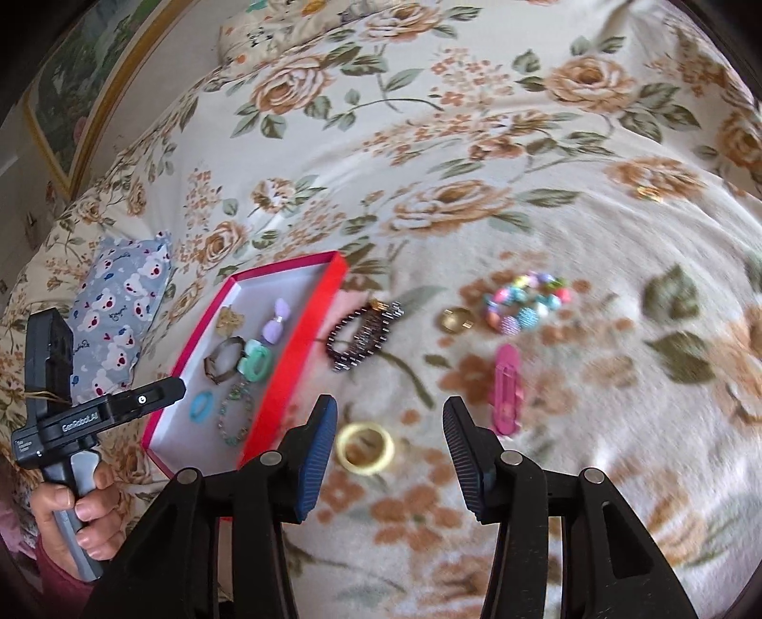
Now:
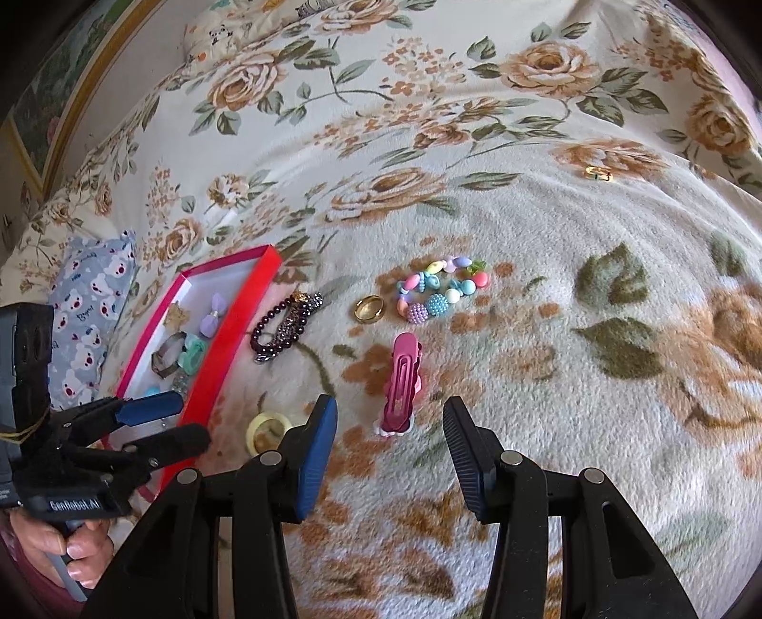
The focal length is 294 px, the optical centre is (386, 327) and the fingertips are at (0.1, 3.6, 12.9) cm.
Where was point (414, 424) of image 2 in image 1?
[521, 430]
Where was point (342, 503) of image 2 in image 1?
[452, 507]
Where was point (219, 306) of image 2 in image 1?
[283, 312]
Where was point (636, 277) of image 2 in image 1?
[689, 295]
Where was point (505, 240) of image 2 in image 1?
[578, 257]
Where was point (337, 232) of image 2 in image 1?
[407, 242]
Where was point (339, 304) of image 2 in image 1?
[422, 314]
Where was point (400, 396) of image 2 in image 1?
[507, 404]
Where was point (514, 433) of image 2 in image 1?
[605, 432]
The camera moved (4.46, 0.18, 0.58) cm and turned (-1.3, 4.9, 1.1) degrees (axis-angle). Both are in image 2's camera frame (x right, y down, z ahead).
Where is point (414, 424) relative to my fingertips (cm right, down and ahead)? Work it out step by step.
Match in image 1: (521, 430)
Lens distortion: too large to triangulate
Estimated depth ≈ 13.7 cm
Right of the camera ≈ 1.4 cm
Down from the camera ≈ 4.8 cm
From the fingertips = (right, down, depth) - fingertips = (1.4, 4.8, 13.7) - (0.1, 3.6, 12.9) = (1.3, 1.2, 0.8) cm
Between the fingers? maybe
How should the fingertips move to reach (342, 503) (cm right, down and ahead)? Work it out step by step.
Match in image 1: (452, 507)
Lens distortion: too large to triangulate
Estimated depth ≈ 12.0 cm
Right of the camera ≈ -2.1 cm
Down from the camera ≈ 8.3 cm
From the fingertips = (right, down, depth) - fingertips = (-2.1, 8.3, 12.0) - (0.1, 3.6, 12.9) = (-2.2, 4.7, -0.9) cm
Between the fingers? no
